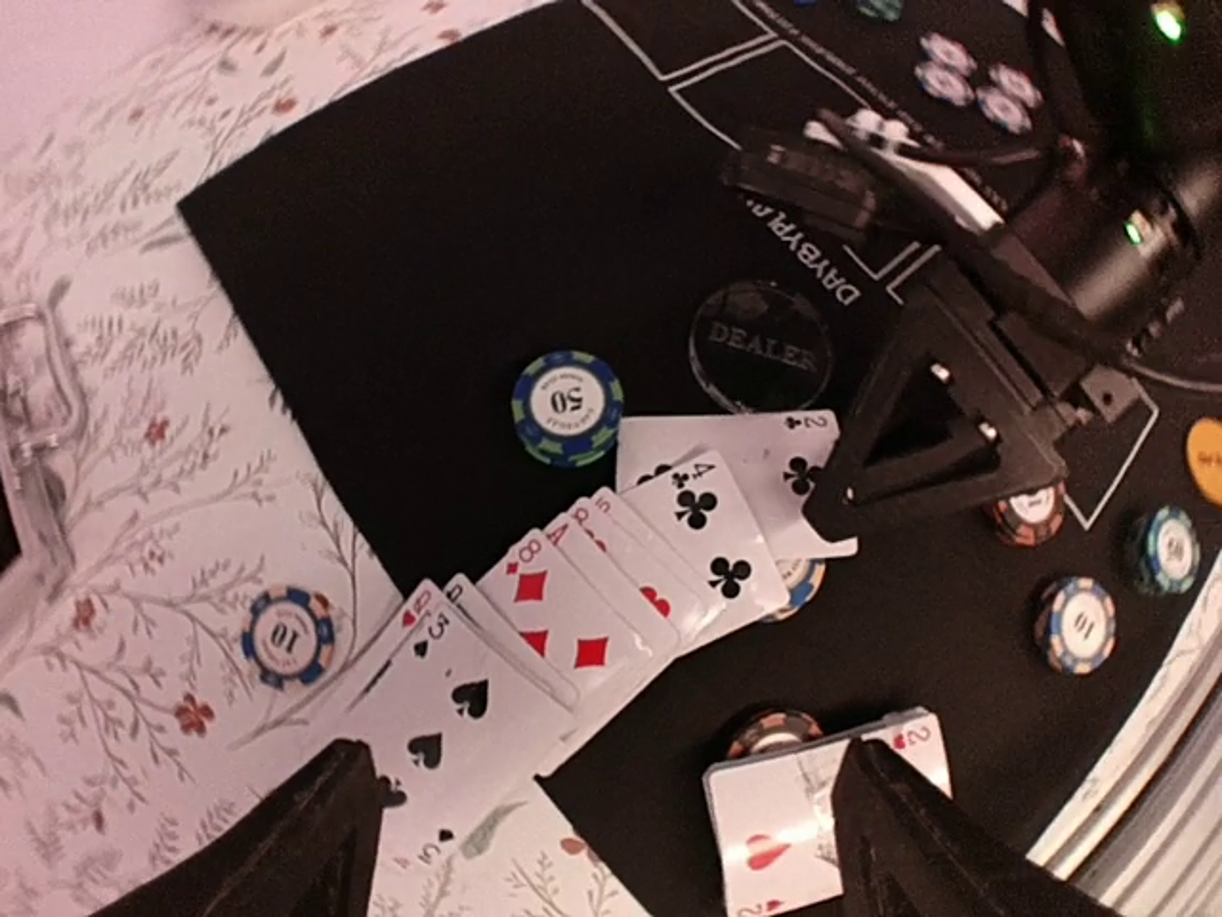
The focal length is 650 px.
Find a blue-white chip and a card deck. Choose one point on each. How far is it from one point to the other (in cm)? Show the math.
Blue-white chip: at (291, 629), depth ≈ 22.2 cm
Card deck: at (694, 505), depth ≈ 22.5 cm
Gap in the image plane ≈ 15.8 cm
Depth gap = 22.5 - 22.2 = 0.3 cm
Distance = √(gap in the image plane² + depth gap²) = √(15.8² + 0.3²) = 15.8 cm
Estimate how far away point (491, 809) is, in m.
0.20
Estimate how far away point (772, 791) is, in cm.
19.0
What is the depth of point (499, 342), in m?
0.26
